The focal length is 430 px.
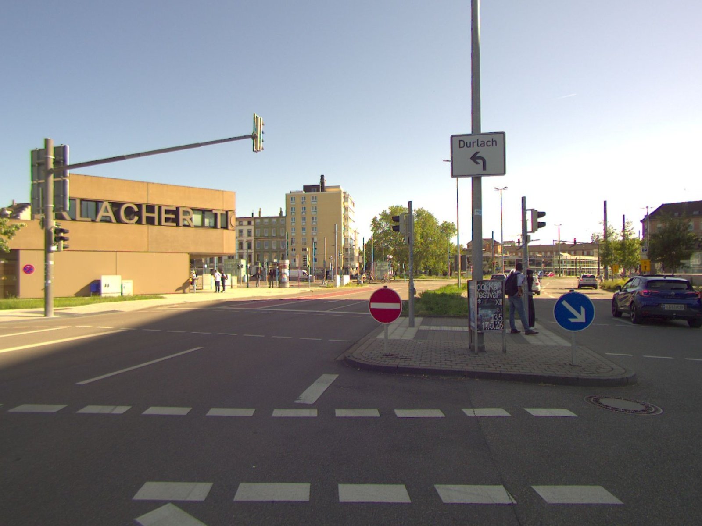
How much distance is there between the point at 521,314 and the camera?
11.2 meters

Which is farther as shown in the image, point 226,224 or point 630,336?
point 226,224

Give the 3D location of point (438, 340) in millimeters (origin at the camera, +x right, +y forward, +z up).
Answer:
(1712, 8620, -1477)

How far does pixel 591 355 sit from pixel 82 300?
67.4 feet

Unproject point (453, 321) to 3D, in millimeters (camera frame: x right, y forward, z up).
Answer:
(3052, 12998, -1670)

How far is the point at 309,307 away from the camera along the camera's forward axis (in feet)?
55.8

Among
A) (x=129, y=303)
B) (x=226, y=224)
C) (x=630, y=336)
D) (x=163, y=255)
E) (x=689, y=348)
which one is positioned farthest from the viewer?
(x=226, y=224)

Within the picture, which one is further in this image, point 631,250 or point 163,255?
point 631,250

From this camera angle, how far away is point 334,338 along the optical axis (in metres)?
9.55

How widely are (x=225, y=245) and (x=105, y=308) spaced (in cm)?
1612

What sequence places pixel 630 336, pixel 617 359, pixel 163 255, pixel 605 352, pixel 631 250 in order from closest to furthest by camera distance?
pixel 617 359 → pixel 605 352 → pixel 630 336 → pixel 163 255 → pixel 631 250

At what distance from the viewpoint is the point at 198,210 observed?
3177 cm

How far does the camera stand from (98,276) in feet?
89.4

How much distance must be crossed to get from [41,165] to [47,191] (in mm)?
899

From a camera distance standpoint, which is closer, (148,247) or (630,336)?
(630,336)

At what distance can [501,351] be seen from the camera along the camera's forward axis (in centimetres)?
759

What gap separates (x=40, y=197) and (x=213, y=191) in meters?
16.8

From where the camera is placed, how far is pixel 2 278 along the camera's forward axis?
2450 centimetres

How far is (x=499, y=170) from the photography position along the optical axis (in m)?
7.89

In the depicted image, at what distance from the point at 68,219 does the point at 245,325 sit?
21.5 m

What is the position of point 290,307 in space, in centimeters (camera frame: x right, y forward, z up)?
(-246, 1723, -172)

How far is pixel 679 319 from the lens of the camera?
15.2 meters

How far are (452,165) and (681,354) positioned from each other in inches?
219
